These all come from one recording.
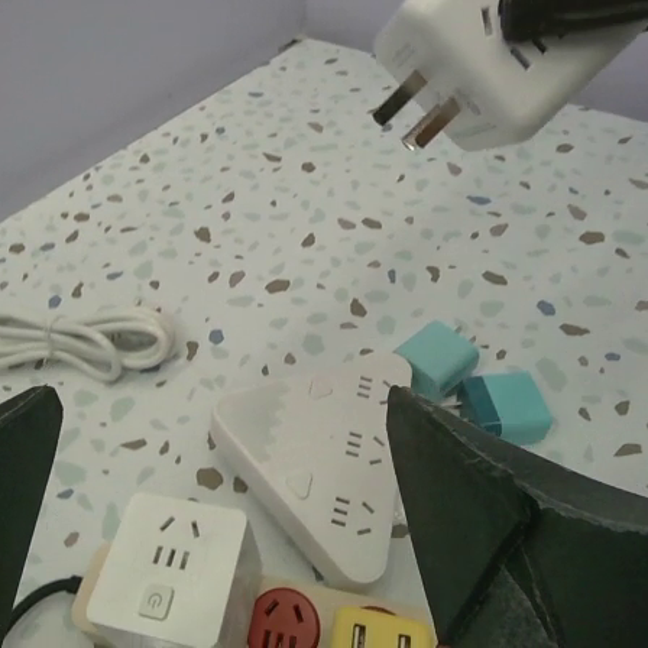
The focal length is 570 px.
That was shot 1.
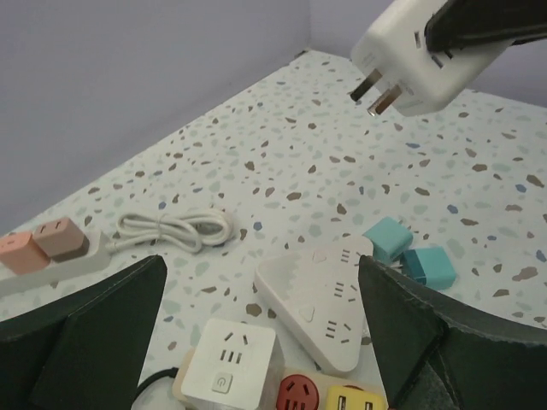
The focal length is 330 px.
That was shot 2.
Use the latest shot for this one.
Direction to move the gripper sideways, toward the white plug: right.
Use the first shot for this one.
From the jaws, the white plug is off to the right as seen in the photo.
